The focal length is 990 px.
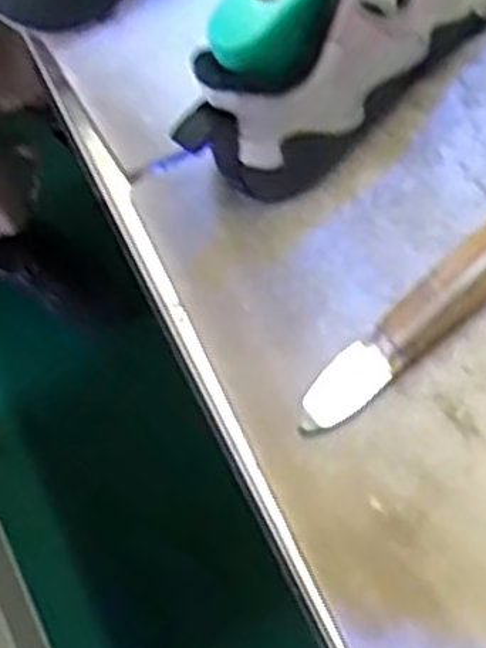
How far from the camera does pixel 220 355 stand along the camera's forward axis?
47.1 cm

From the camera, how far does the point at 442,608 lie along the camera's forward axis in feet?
1.346

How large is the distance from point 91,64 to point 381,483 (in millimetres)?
289

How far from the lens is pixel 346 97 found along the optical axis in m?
0.473

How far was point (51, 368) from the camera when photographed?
1340 mm

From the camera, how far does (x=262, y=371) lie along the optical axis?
1.533 ft

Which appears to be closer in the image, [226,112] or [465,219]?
[226,112]

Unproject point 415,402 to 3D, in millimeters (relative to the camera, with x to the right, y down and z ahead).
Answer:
(80, 36, 453)

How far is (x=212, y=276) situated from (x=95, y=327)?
2.713ft

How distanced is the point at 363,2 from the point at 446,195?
10.8 centimetres

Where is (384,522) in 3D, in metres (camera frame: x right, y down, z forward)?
(0.062, 0.087, 0.428)

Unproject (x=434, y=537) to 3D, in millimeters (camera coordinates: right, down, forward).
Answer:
(83, 93, 424)

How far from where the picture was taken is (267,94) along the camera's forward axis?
441mm

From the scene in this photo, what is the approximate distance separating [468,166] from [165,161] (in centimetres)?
15.7

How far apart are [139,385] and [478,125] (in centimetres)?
82.6

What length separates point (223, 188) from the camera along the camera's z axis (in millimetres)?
515

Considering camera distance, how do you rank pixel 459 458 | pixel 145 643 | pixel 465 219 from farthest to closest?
pixel 145 643, pixel 465 219, pixel 459 458

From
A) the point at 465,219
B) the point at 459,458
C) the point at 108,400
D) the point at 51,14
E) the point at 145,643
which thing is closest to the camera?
the point at 459,458

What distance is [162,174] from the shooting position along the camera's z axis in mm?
529

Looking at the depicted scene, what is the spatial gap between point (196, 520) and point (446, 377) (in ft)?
2.684

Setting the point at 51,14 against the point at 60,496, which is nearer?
the point at 51,14

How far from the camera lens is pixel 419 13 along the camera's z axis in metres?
0.483
